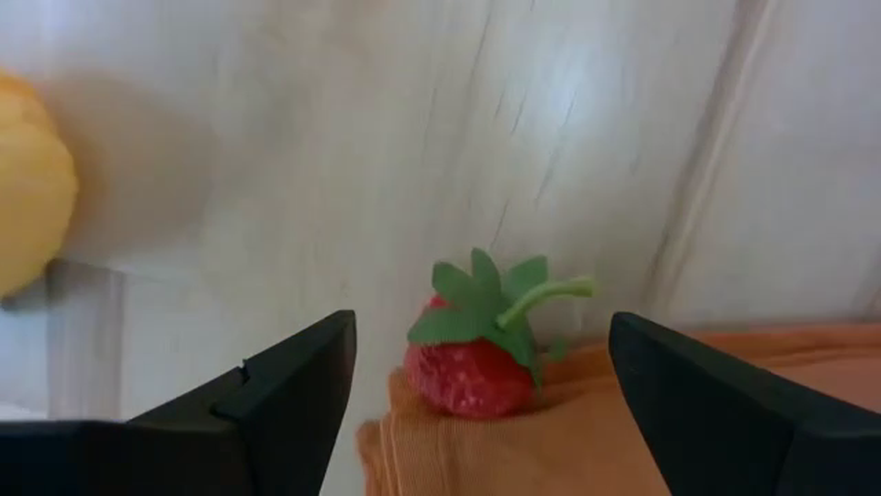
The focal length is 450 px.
Query: If you cropped rows off the bottom of the photo one at a time, which of the yellow fruit at <28, 179> or the strawberry at <474, 361> would disappear first?
Result: the strawberry
Query: After rotating the image 180 degrees, is the yellow fruit at <28, 179> on the right or left of the strawberry at <474, 361>?
Result: right
Query: If the yellow fruit at <28, 179> drifted to the right in the image and the strawberry at <474, 361> didn't move, would the two get closer horizontally?
Result: yes
